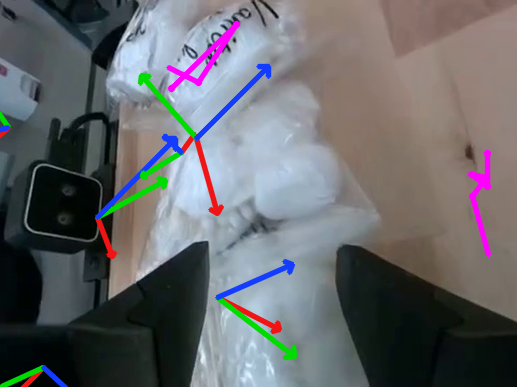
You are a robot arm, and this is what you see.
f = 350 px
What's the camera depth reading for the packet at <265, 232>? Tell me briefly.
Around 12.6 centimetres.
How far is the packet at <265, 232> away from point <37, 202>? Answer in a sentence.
That's roughly 13.9 centimetres.
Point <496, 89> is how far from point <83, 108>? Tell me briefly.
Somewhere around 228.6 centimetres.
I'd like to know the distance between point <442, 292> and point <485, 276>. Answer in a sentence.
My estimate is 4.9 centimetres.
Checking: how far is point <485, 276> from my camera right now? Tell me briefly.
Roughly 11.0 centimetres.
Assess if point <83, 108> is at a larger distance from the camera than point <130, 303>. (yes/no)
Yes
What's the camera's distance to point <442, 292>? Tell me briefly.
About 7.4 centimetres from the camera.
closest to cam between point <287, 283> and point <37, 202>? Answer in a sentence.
Pretty sure it's point <287, 283>.
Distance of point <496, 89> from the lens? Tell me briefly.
Estimated at 12.3 centimetres.
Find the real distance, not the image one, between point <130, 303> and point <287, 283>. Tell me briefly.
~6.5 centimetres
